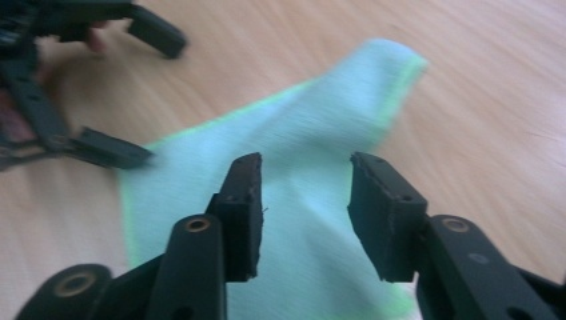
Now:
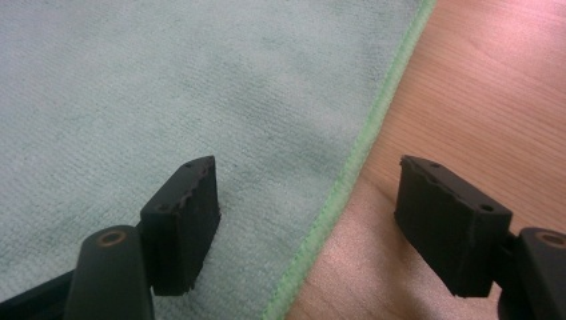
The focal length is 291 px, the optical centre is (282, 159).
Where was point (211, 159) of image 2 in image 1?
on the gripper
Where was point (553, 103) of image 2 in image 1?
out of view
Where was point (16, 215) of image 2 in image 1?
out of view
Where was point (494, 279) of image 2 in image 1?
on the gripper
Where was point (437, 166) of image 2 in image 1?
on the gripper
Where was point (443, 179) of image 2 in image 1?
on the gripper
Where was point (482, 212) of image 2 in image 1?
on the gripper
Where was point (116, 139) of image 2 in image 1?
out of view
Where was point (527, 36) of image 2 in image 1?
out of view
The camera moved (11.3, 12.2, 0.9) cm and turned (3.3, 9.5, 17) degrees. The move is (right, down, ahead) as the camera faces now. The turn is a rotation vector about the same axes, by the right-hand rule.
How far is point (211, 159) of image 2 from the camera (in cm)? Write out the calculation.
In image 1: it moves with the camera, so can't triangulate
Estimated depth ≈ 9.1 cm
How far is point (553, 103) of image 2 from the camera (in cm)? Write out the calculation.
In image 1: out of view, so can't triangulate
Estimated depth ≈ 12.8 cm
